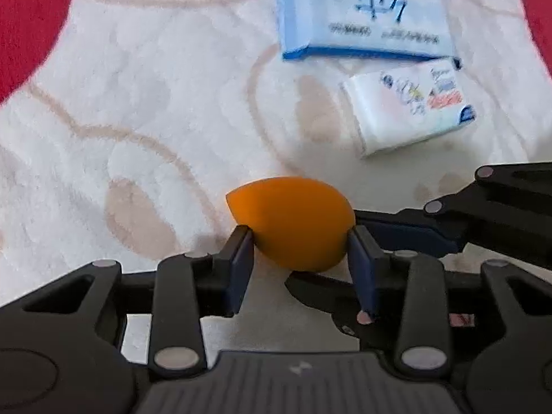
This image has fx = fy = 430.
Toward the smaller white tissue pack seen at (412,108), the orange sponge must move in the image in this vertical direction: up.
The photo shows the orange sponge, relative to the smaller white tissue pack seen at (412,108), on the left.
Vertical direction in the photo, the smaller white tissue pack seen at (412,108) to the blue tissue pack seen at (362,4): up.
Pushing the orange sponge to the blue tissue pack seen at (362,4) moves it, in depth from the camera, farther
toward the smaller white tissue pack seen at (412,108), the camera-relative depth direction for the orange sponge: farther
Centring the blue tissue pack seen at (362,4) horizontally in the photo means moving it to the left.
